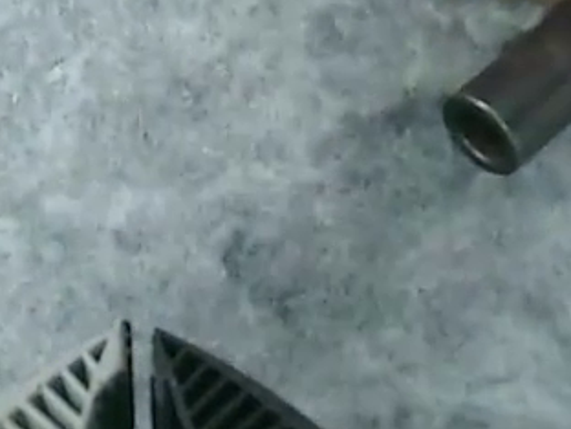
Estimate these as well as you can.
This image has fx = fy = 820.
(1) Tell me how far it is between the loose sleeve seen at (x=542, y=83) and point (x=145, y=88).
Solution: 6.7 cm
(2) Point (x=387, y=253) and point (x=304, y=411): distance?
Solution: 3.0 cm
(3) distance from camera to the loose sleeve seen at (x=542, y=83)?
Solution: 13.9 cm
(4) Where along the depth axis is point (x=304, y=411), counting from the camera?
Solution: 13.8 cm
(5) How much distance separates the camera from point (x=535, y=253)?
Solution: 14.5 cm
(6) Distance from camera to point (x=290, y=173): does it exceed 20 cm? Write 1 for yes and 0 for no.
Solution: 0
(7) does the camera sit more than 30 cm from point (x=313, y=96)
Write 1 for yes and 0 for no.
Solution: 0
